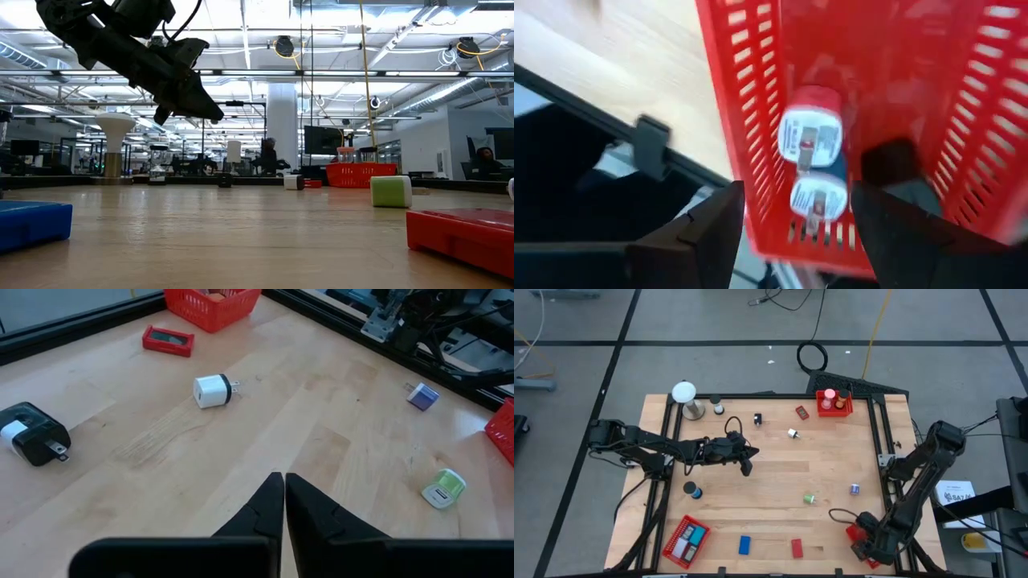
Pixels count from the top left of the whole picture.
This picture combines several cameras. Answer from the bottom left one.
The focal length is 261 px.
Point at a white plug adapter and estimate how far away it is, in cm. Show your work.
Location: (212, 391)
Edges: (193, 393), (234, 387)
Span in the image = sqrt((234 - 193)^2 + (393 - 387)^2) = 41 px
Actual span ≈ 4.5 cm
Depth = focal length * actual span / span in the image = 261 * 4.5 / 41 = 28.6 cm
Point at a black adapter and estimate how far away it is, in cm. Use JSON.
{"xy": [32, 433], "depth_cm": 18.9}
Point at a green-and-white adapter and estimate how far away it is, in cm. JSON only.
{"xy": [443, 488], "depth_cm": 27.2}
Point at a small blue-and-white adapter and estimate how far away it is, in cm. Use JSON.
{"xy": [423, 396], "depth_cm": 40.0}
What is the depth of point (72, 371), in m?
0.280
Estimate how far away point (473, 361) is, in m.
0.647
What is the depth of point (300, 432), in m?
0.309
